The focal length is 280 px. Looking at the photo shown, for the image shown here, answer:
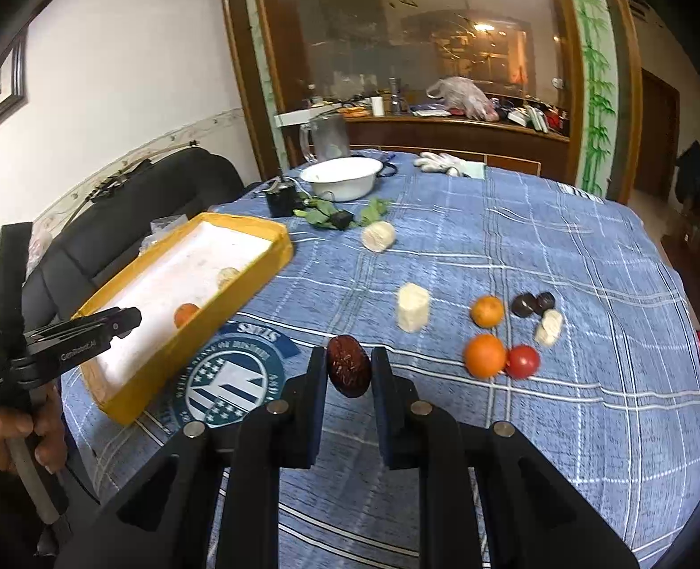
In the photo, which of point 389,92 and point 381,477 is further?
point 389,92

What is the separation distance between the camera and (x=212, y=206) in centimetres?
100.0

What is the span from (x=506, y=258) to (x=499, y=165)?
67.1 cm

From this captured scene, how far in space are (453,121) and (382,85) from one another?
1.414 feet

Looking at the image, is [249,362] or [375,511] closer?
[375,511]

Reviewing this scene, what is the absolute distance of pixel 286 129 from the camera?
1123mm

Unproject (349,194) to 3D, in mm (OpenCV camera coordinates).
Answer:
(0, -156, 461)

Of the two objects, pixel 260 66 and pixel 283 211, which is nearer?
pixel 283 211

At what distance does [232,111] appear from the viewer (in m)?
1.307

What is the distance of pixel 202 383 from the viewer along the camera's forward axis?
0.736ft

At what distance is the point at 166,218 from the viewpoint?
0.783m

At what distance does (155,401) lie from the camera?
0.206m

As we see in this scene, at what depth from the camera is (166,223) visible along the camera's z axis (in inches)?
30.53

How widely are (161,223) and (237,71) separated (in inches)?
36.21

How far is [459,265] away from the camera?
12.03 inches

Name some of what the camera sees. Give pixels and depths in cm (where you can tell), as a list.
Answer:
- glass mug (330, 135)
- dark red date (349, 367): 10.9 cm
- red tomato (523, 361): 17.8 cm
- tray (243, 220): 39.8 cm
- white bowl (341, 178)

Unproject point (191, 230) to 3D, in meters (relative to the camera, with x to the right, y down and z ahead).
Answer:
(-0.284, -0.098, 0.428)

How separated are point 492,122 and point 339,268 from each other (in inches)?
31.50
